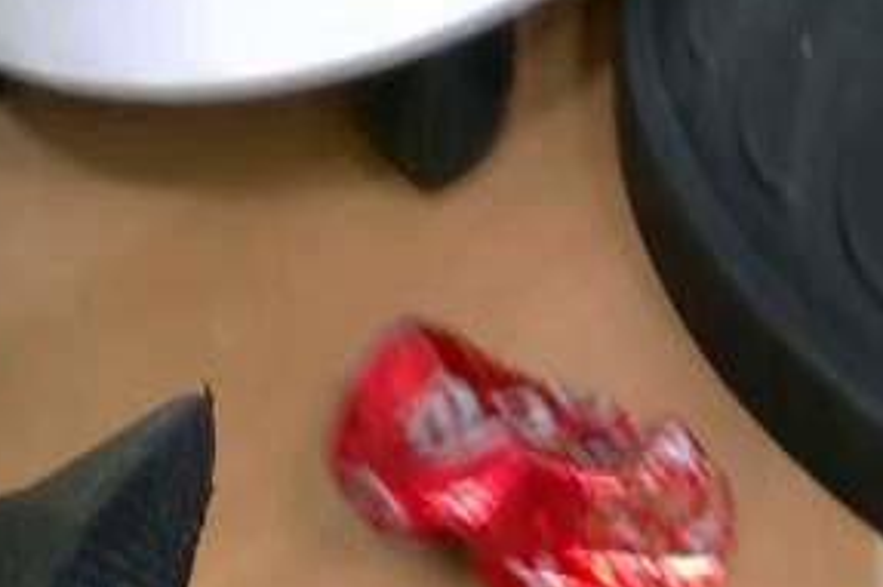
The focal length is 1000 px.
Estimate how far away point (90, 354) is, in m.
0.361
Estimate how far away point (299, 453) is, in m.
0.333
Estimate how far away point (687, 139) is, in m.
0.346
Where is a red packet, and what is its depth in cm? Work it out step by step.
Position in the image: (536, 499)
Edge pixels: (336, 425), (721, 580)
Size in pixels = sqrt((721 - 336)**2 + (580 - 425)**2) = 415 px
Real size ~ 11.7 cm
Distance from the camera = focal length * real size / size in pixels = 1000 * 11.7 / 415 = 28.2 cm
